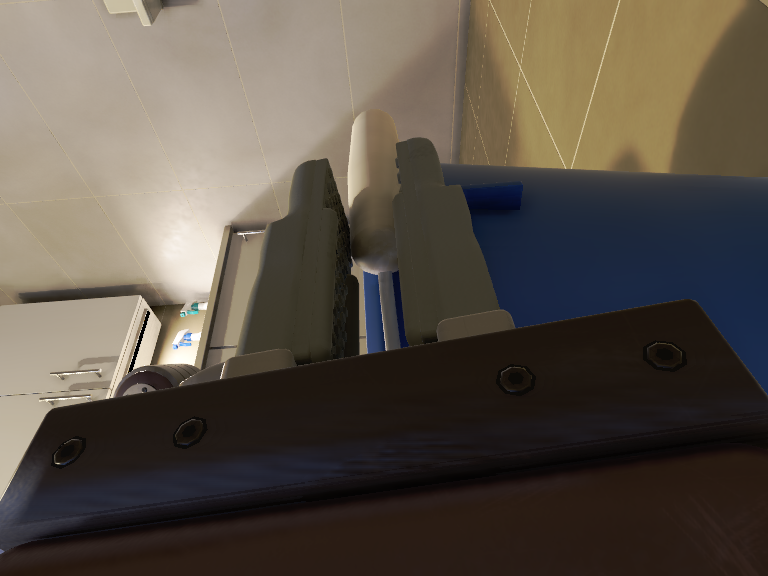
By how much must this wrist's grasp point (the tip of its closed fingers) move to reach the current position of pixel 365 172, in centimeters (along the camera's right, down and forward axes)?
(-0.2, -0.8, 1.0)

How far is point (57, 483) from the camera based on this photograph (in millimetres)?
65

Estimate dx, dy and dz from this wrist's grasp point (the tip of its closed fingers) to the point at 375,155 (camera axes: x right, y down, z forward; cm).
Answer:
(0.1, -1.5, 1.6)

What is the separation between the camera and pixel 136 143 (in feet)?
4.996

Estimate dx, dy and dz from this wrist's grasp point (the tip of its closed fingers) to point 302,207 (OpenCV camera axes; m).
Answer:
(-0.017, 0.009, -0.027)

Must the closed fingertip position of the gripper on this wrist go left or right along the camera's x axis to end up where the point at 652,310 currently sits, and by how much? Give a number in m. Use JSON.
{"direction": "right", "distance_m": 0.039}

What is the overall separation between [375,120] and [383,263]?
0.243 feet

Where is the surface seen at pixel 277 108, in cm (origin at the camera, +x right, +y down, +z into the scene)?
(-31.2, -52.6, 145.6)

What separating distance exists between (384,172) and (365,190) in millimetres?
11

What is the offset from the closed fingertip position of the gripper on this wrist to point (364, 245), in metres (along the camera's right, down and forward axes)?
(-0.002, 0.017, -0.010)

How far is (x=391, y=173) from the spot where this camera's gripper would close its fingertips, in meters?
0.014

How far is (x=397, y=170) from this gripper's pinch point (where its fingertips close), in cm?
1.9

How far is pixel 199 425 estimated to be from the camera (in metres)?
0.066

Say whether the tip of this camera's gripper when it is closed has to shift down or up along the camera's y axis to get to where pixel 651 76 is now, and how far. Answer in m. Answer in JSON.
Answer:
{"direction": "up", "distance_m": 0.167}

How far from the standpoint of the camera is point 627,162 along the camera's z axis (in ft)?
1.698

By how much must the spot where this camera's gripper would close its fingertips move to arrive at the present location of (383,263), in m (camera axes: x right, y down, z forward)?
(0.004, 0.022, -0.008)

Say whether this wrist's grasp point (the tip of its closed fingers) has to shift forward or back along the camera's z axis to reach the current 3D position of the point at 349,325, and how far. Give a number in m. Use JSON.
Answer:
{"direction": "back", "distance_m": 0.029}

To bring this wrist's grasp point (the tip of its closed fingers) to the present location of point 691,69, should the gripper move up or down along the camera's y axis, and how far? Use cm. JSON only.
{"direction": "up", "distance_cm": 14.7}

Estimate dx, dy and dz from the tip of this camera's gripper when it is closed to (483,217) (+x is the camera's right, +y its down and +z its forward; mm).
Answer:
(40, 4, 29)
